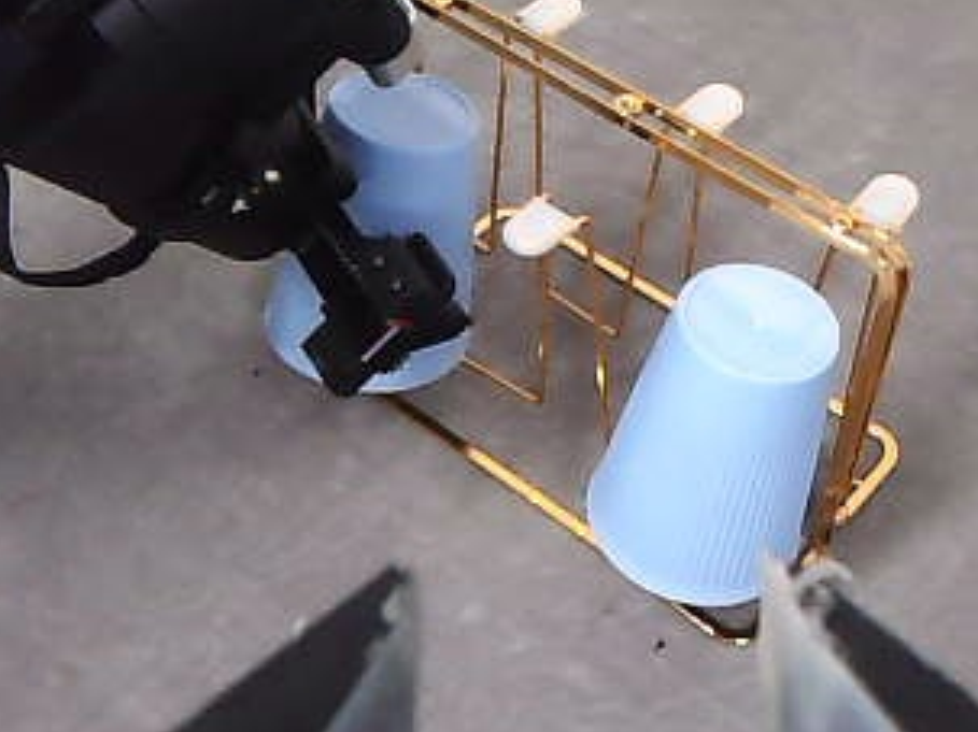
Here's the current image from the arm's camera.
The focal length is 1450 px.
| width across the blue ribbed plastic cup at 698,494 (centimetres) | 6.5 |
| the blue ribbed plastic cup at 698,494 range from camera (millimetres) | 487 |
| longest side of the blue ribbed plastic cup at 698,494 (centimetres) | 12.4 |
